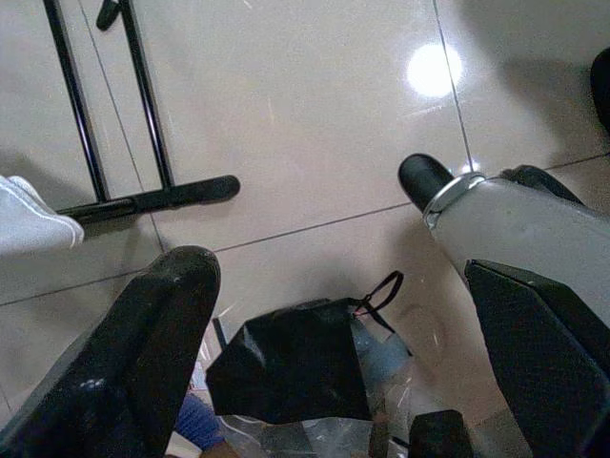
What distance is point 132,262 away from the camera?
79.2cm

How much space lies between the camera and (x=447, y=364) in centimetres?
67.6

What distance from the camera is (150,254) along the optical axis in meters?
0.777

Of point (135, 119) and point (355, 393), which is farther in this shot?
point (135, 119)

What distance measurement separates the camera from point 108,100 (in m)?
0.696

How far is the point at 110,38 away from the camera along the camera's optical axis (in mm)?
665

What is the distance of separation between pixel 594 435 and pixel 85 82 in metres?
0.838

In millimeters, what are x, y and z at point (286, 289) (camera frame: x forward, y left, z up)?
(727, 43, -114)

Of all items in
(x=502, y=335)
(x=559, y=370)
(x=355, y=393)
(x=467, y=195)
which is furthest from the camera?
(x=355, y=393)

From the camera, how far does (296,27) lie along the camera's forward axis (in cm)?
60.7

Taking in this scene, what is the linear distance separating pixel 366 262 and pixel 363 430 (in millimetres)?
264

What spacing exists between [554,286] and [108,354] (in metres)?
0.083

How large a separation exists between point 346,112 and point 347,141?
0.047m

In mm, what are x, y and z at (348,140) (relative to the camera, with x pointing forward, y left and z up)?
(630, -65, 145)

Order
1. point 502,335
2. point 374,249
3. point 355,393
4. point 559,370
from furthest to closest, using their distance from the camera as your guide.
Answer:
point 374,249, point 355,393, point 502,335, point 559,370

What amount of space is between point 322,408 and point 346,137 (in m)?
0.416

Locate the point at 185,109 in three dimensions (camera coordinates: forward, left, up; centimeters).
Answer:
(67.6, 21.9, 21.2)

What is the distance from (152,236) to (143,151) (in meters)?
0.169

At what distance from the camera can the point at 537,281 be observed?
79 mm

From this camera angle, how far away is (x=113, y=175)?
29.02 inches

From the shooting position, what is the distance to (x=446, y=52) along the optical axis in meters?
0.574

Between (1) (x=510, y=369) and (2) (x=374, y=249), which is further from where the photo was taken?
(2) (x=374, y=249)

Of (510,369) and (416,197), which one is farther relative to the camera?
(416,197)
